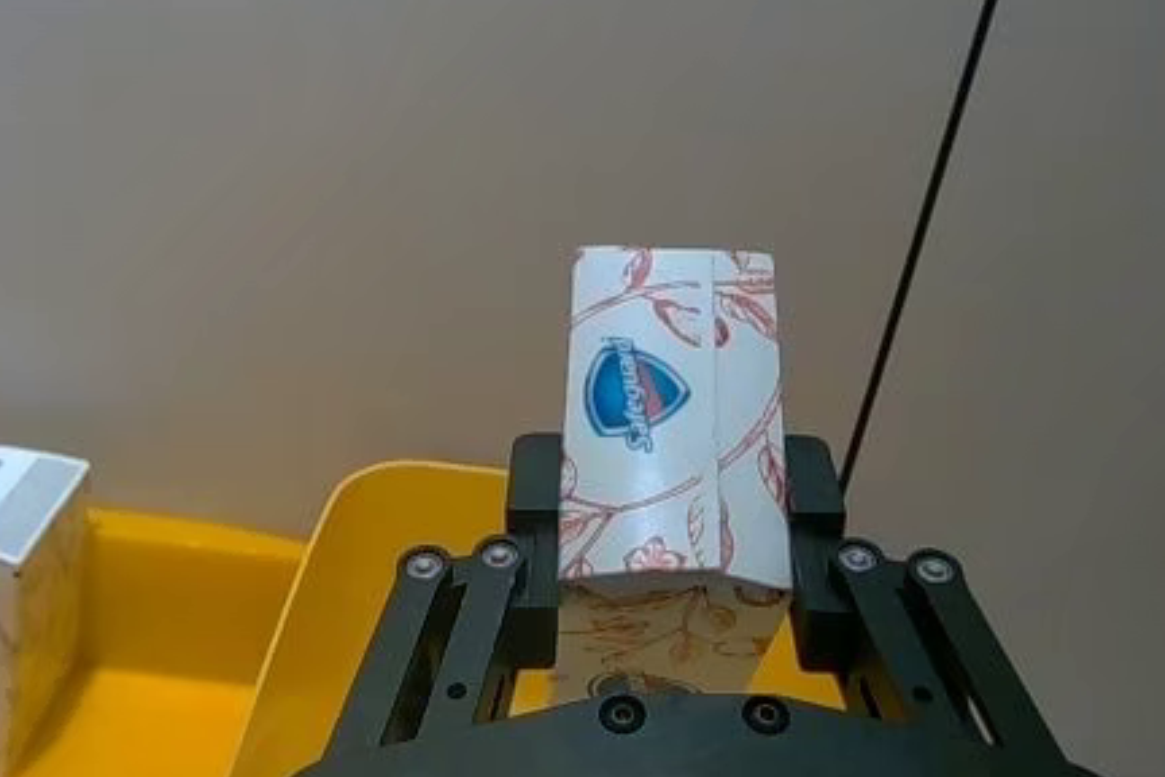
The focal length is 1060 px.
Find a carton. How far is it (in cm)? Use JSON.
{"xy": [675, 576], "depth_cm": 14.6}
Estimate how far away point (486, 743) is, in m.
0.117
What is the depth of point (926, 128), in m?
0.373
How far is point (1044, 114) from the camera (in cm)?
37.0
